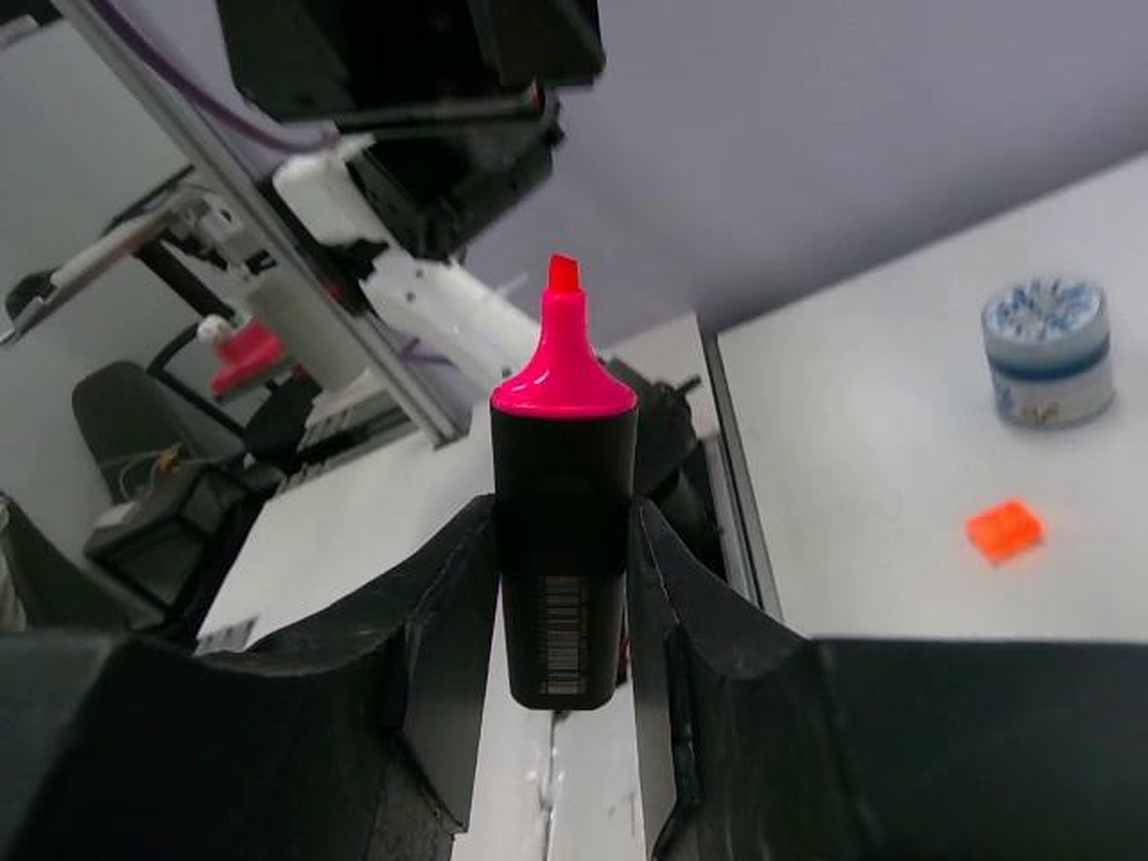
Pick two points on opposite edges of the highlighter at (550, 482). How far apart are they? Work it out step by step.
Physical size ≈ 2.7 cm
Edges: (495, 482), (632, 482)
Size in pixels = 632 - 495 = 137 px
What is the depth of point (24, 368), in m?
2.246
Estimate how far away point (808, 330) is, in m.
0.627
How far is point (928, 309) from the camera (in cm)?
56.7
